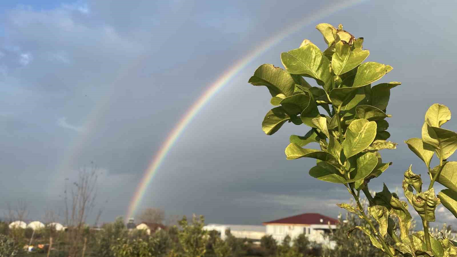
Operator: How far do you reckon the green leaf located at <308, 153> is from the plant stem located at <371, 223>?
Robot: 136 mm
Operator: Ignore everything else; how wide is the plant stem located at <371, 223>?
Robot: 6 mm
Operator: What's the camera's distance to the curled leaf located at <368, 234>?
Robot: 781 mm
